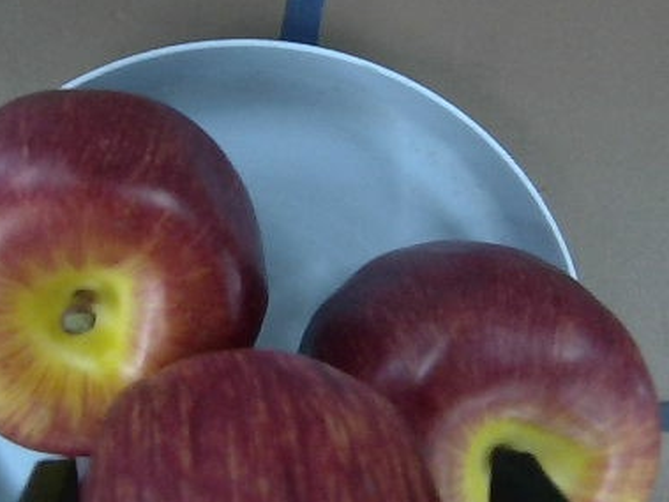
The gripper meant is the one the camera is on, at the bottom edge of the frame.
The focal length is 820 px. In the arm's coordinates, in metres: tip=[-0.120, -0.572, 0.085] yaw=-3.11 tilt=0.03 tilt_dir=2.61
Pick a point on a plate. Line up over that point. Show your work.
Plate: pixel (360, 165)
Going straight down, the gripper lands at: (256, 359)
Error right in the image: about 0.028 m
Error up in the image: about 0.056 m
Image right, in the arm's axes = (cos(yaw), sin(yaw)) = (cos(-3.11), sin(-3.11)) = (-1.000, -0.032)
Image up, in the arm's axes = (-sin(yaw), cos(yaw)) = (0.032, -1.000)
Move = error right * image right + error up * image up = 0.028 * (-1.000, -0.032) + 0.056 * (0.032, -1.000) = (-0.026, -0.057) m
Goal = tip + move = (-0.120, -0.572) + (-0.026, -0.057) = (-0.146, -0.629) m
Distance to move = sqrt((-0.026)^2 + (-0.057)^2) = 0.063 m
Lined up before moving (within 0.02 m)? 0.063 >= 0.02, so no
